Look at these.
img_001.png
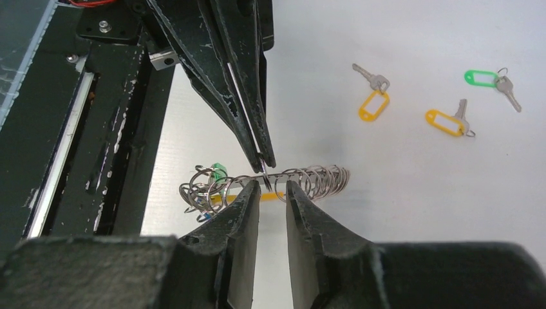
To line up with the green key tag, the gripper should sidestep right.
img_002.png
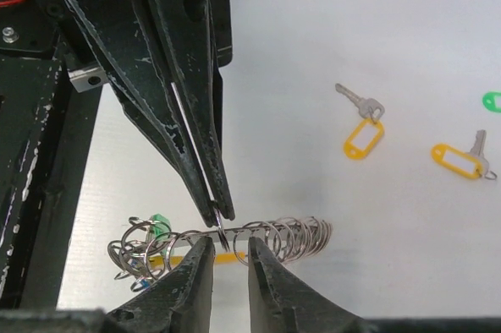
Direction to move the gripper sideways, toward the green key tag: right.
